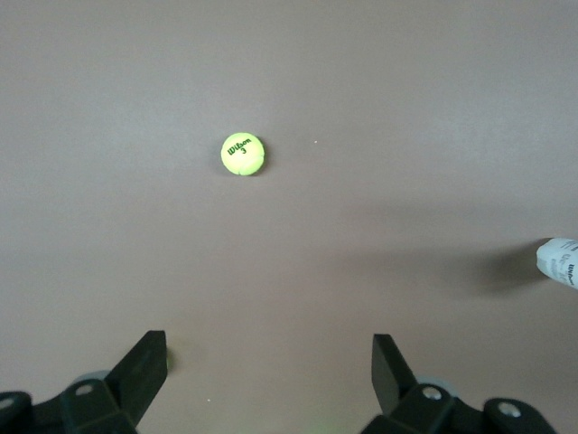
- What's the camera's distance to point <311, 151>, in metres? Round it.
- 0.60 metres.
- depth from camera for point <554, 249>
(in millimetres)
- 579 millimetres.
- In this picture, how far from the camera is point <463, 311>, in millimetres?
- 636 millimetres.
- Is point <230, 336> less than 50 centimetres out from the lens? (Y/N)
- N.
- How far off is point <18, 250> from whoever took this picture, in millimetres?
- 633 millimetres.
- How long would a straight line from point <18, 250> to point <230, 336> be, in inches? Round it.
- 16 inches.
